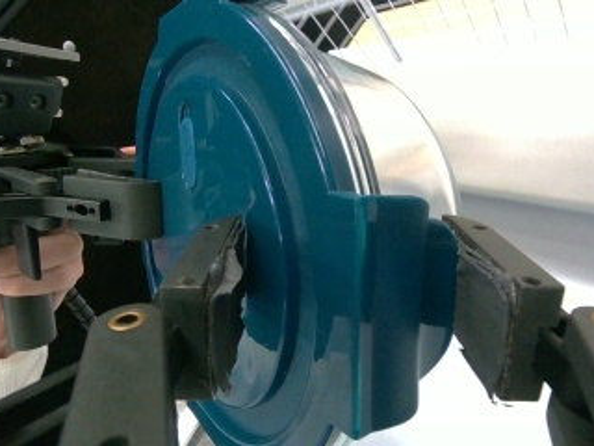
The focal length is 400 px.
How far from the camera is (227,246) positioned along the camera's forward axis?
85 mm

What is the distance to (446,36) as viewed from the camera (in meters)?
0.439

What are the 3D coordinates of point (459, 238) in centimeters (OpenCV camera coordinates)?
(3.6, 0.3, 8.8)

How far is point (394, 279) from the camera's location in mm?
76

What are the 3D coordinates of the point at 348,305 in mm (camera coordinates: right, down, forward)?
(10, 16, 76)

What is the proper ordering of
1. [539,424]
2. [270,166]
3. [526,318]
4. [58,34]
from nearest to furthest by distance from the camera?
[526,318]
[270,166]
[539,424]
[58,34]

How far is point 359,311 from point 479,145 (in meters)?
0.304

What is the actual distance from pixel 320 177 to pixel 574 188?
25.9 cm

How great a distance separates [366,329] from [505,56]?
38.2 cm

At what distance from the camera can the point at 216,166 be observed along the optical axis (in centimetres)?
12.1

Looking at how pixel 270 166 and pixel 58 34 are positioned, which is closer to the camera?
pixel 270 166

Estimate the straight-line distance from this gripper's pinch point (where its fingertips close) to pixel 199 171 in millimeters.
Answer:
57

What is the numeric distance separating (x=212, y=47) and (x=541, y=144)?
27.3 centimetres

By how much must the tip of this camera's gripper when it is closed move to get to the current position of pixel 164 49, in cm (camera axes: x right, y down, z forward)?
(-6.1, -7.2, 4.0)

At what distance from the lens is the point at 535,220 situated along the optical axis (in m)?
0.283

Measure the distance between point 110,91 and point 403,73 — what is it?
3.001ft

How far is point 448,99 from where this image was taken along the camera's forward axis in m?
0.384

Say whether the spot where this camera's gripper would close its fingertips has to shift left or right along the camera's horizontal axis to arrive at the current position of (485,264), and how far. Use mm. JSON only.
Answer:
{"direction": "right", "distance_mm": 25}

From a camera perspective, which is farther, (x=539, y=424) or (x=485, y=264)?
(x=539, y=424)

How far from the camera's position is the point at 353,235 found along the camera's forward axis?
0.072 m

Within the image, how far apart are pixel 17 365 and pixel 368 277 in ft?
0.938

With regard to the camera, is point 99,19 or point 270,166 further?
point 99,19

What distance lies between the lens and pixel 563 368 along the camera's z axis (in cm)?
6.4

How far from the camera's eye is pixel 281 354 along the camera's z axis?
0.096 m

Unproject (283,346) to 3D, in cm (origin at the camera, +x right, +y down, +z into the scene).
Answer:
(-0.3, 2.9, 9.5)

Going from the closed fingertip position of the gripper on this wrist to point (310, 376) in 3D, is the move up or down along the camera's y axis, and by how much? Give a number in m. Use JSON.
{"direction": "down", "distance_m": 0.027}

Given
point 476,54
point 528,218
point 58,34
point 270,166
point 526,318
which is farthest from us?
point 58,34
